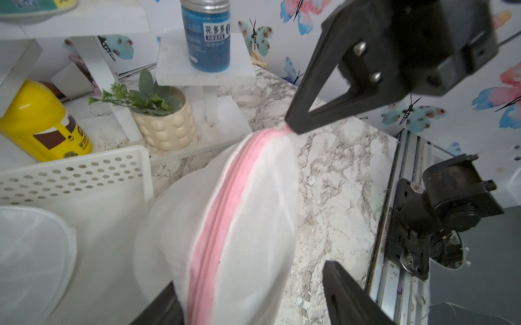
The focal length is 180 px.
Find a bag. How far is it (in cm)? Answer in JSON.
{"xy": [216, 239], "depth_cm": 7.1}
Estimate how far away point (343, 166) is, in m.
0.43
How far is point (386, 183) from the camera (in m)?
0.42
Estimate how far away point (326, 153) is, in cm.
44.9
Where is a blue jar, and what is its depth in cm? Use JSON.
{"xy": [205, 14], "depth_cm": 22.7}
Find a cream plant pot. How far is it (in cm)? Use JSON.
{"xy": [169, 131], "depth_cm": 32.6}
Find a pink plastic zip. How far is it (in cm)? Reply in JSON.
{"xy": [205, 259], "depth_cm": 6.8}
